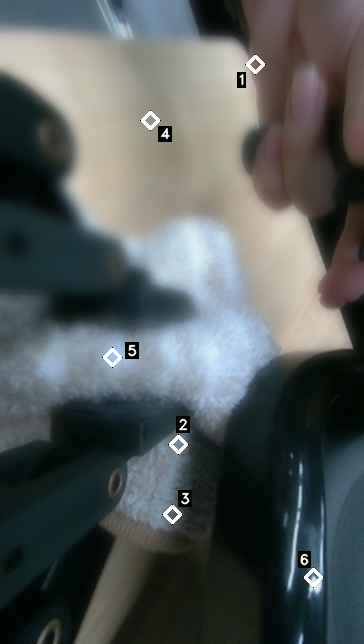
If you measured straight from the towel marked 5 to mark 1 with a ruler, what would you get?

140 mm

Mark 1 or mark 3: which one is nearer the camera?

mark 3

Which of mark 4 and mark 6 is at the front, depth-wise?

mark 6

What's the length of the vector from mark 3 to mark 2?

21 mm

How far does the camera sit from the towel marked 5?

85 mm

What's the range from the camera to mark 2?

109 mm

